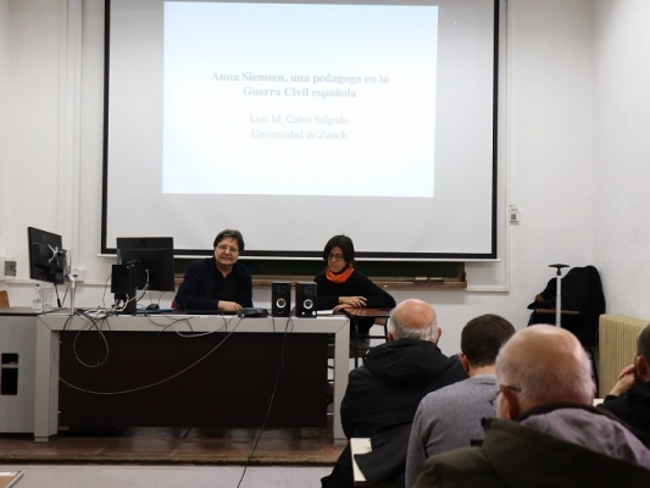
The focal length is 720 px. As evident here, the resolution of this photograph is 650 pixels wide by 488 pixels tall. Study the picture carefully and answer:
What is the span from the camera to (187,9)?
638cm

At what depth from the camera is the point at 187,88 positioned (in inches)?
250

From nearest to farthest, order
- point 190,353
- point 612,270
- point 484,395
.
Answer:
point 484,395, point 190,353, point 612,270

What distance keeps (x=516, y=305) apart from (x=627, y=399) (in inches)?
173

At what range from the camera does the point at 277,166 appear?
6.29 meters

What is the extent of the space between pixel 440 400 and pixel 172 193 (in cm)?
480

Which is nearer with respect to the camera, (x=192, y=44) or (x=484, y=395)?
(x=484, y=395)

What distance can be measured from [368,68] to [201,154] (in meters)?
1.65

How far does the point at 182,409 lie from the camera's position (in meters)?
4.39

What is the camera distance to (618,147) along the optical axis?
568 centimetres

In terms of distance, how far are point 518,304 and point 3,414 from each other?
4.16 meters

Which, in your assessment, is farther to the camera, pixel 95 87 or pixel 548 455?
pixel 95 87

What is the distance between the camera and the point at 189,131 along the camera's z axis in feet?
20.8

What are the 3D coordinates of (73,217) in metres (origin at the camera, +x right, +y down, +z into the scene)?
(-2.21, -0.23, 6.36)

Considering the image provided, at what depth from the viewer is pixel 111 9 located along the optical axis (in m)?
6.37

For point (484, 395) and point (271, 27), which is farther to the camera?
point (271, 27)

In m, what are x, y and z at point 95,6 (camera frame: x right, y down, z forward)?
(-2.04, -2.11, 6.43)

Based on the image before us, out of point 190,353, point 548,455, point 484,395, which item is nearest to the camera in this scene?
point 548,455

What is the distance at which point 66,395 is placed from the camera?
174 inches

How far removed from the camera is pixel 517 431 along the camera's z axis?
3.60 feet

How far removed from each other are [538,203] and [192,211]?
9.99 ft

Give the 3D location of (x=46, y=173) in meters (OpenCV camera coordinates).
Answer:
(-2.46, -0.62, 6.42)

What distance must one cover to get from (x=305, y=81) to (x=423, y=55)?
1069 mm
